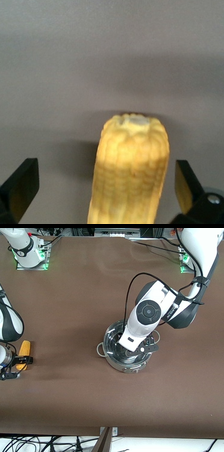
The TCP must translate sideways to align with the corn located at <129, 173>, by 0.5 inches to the right.
